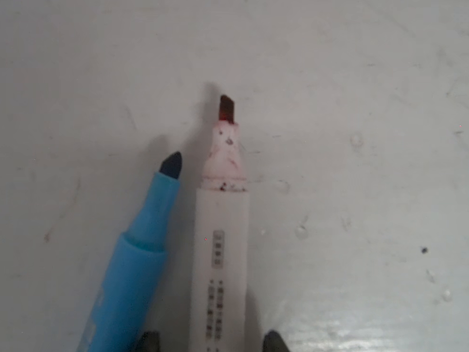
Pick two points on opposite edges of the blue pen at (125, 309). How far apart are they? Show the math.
Physical size ≈ 1.5 cm
Opposite edges: (96, 298), (144, 316)
Apparent size = √((144 - 96)² + (316 - 298)²) = 51 px
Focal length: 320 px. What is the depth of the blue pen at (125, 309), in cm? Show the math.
Depth = focal length × physical size / apparent size = 320 × 1.5 / 51 = 9.4 cm
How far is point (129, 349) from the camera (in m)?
0.092
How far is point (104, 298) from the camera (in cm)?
8.9
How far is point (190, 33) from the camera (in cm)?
9.9
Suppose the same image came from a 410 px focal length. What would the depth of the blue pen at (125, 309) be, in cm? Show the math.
Depth = focal length × physical size / apparent size = 410 × 1.5 / 51 = 12.1 cm
